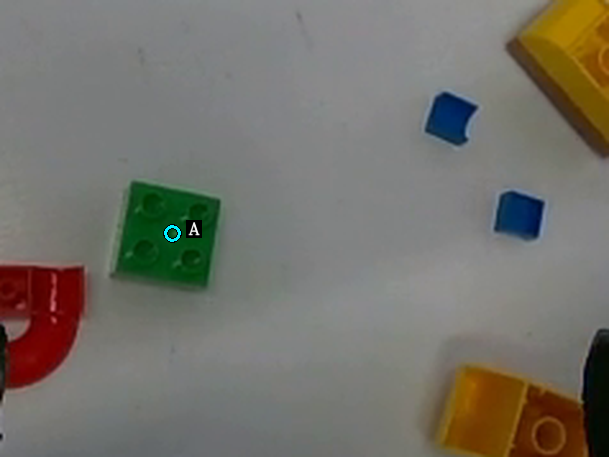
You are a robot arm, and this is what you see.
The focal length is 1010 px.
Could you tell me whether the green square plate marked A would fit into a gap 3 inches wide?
Yep
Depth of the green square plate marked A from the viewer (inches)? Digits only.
13.4
